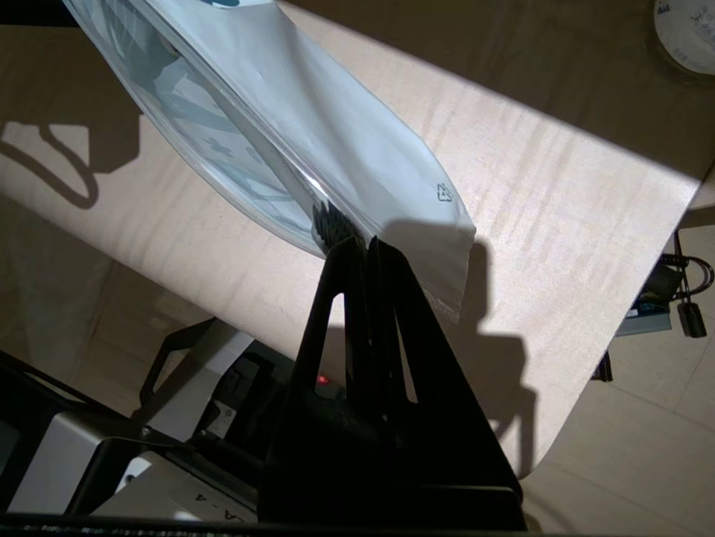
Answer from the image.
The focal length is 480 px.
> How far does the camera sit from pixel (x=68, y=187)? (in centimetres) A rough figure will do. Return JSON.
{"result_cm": 33}
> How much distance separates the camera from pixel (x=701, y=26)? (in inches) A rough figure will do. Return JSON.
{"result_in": 9}
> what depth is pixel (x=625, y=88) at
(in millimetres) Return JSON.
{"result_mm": 287}
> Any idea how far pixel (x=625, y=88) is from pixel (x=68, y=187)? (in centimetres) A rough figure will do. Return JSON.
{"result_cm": 37}
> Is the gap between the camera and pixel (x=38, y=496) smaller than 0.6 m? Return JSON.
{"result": true}
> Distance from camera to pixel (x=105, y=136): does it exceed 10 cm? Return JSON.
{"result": true}
